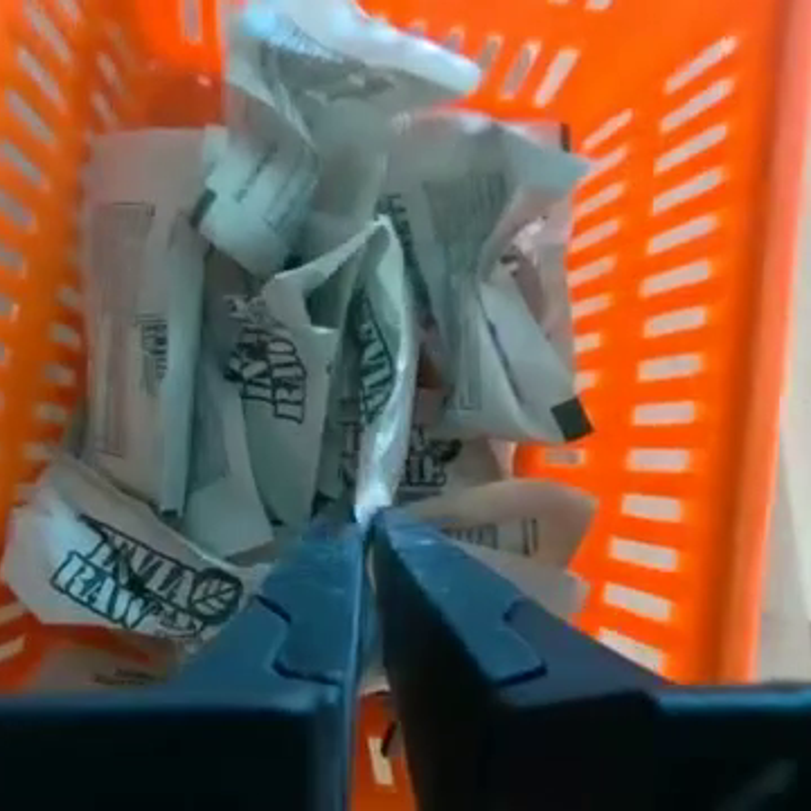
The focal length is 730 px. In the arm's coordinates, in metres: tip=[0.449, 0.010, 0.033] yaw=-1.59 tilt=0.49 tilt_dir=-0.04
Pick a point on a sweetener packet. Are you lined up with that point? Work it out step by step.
Sweetener packet: at (100, 566)
Going straight down, the gripper lands at: (352, 525)
Error right in the picture ≈ -0.043 m
Error up in the picture ≈ -0.007 m
Picture right, in the arm's axes = (cos(yaw), sin(yaw)) = (cos(-1.59), sin(-1.59)) = (-0.019, -1.000)
Picture up, in the arm's axes = (-sin(yaw), cos(yaw)) = (1.000, -0.019)
Move = error right · picture right + error up · picture up = -0.043 · (-0.019, -1.000) + (-0.007) · (1.000, -0.019) = (-0.006, 0.043) m
New position = tip + move = (0.449, 0.010) + (-0.006, 0.043) = (0.443, 0.053) m
Distance to move = √((-0.006)² + 0.043²) = 0.043 m
Lined up (within 0.02 m)? 0.043 ≥ 0.02, so no
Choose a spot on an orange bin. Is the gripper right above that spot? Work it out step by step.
Orange bin: at (676, 77)
Going straight down, the gripper lands at: (352, 525)
Error right in the picture ≈ 0.051 m
Error up in the picture ≈ 0.073 m
Picture right, in the arm's axes = (cos(yaw), sin(yaw)) = (cos(-1.59), sin(-1.59)) = (-0.019, -1.000)
Picture up, in the arm's axes = (-sin(yaw), cos(yaw)) = (1.000, -0.019)
Move = error right · picture right + error up · picture up = 0.051 · (-0.019, -1.000) + 0.073 · (1.000, -0.019) = (0.072, -0.052) m
New position = tip + move = (0.449, 0.010) + (0.072, -0.052) = (0.521, -0.042) m
Distance to move = √(0.072² + (-0.052)²) = 0.089 m
Lined up (within 0.02 m)? 0.089 ≥ 0.02, so no
